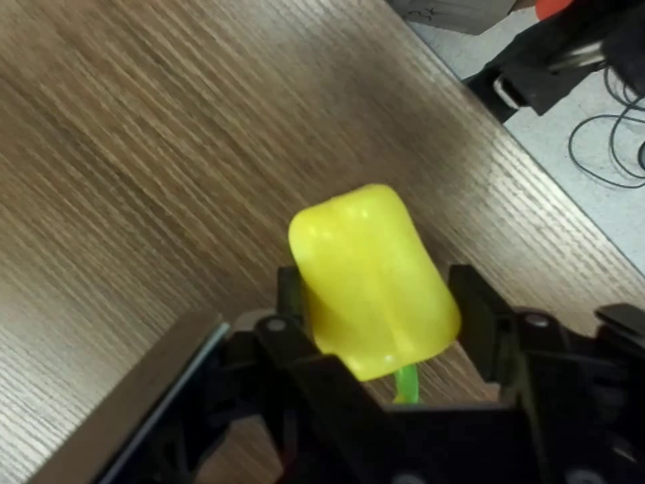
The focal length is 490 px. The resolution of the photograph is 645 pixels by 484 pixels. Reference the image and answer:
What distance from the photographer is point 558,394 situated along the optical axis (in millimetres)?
88

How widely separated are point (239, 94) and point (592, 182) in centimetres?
91.5

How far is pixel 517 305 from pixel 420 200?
2.14 inches

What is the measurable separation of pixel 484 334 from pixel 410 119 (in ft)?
0.259

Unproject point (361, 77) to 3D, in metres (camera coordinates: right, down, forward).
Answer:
(0.014, -0.057, 0.172)

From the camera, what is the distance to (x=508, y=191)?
18.0cm

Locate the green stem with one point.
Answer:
(408, 383)

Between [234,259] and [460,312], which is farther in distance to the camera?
[234,259]

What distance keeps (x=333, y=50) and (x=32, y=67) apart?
0.107 meters

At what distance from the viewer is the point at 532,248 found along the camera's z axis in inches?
7.25

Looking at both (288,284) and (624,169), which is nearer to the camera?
(288,284)

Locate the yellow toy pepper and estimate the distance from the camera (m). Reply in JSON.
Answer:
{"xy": [372, 282], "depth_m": 0.151}

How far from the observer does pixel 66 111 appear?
0.573ft

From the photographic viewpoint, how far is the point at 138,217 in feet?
0.597

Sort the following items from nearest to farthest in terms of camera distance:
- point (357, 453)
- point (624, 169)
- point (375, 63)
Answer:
point (357, 453) → point (375, 63) → point (624, 169)

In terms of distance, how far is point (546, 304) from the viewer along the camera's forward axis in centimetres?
18.8

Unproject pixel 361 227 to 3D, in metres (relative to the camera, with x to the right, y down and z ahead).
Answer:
(0.012, -0.004, 0.153)

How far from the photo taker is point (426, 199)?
0.181 metres

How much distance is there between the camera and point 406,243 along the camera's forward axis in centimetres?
15.4
